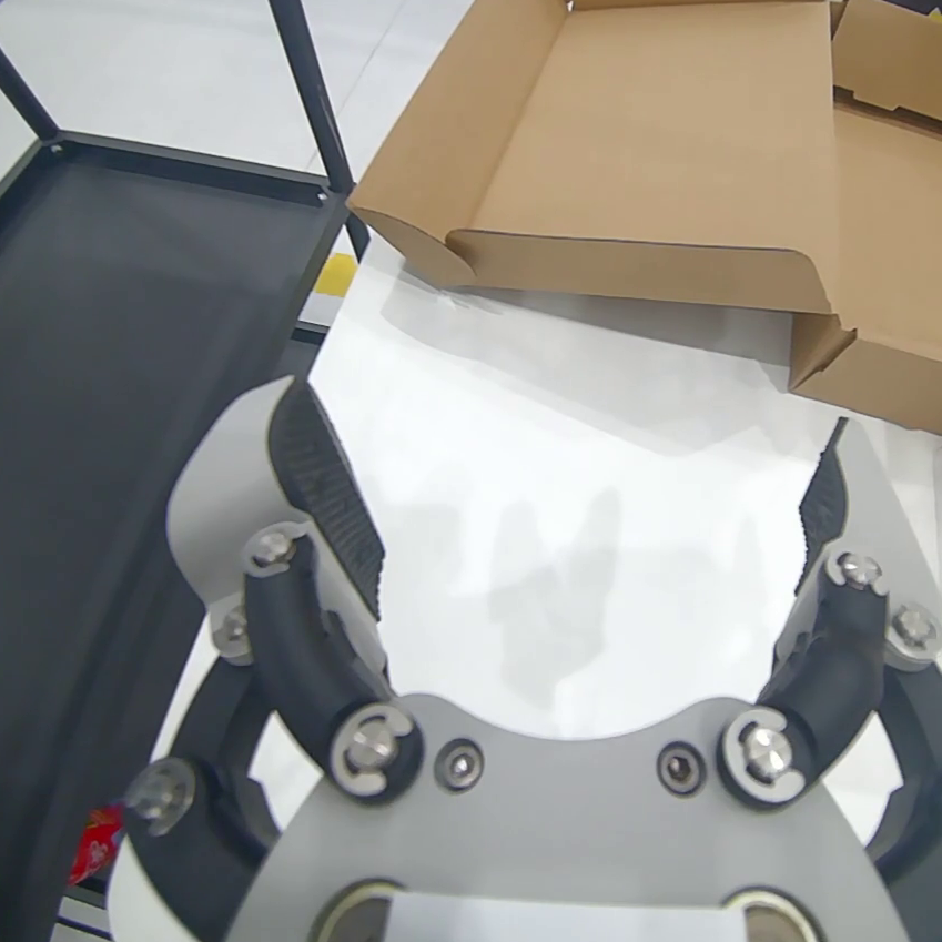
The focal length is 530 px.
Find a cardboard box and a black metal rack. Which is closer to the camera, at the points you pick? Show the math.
Cardboard box: at (620, 124), depth ≈ 34.4 cm
Black metal rack: at (23, 425), depth ≈ 42.9 cm
Compare the depths: 34.4 < 42.9
Closer to the camera: cardboard box
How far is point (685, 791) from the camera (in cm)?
6.1
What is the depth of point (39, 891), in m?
0.308
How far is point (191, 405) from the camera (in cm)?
44.6
